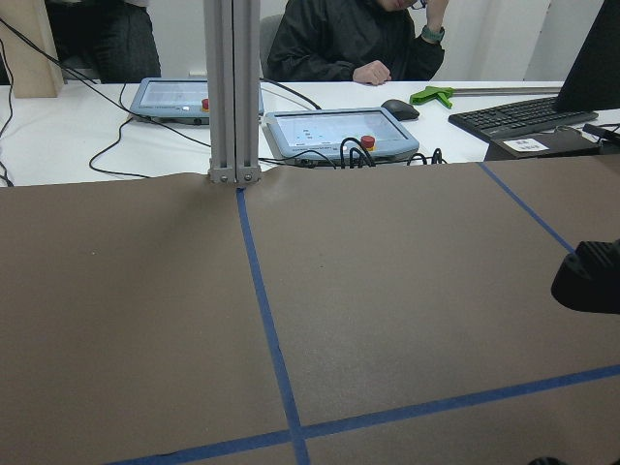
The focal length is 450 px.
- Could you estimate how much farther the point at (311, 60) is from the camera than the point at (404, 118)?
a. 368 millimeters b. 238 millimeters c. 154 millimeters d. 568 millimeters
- b
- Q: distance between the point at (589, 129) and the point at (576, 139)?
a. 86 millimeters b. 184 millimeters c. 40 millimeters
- b
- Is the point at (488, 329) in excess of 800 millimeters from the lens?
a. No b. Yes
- a
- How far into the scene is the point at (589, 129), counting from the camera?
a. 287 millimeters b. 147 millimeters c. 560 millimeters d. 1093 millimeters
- d
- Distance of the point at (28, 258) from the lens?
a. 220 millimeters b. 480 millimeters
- b
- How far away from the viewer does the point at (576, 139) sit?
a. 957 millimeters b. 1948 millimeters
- a
